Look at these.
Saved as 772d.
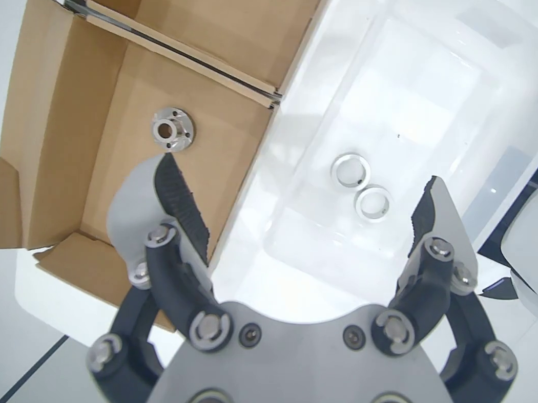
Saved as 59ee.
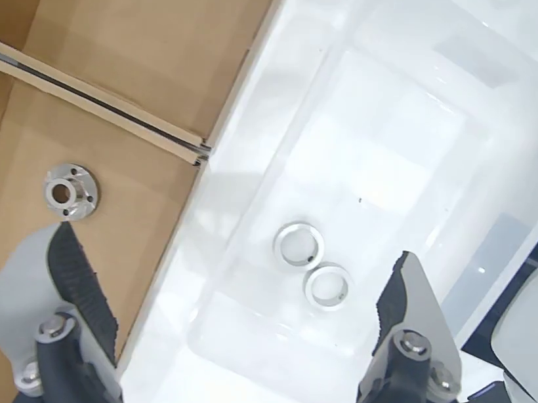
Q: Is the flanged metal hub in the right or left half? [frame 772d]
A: left
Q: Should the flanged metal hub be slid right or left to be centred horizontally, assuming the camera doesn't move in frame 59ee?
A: right
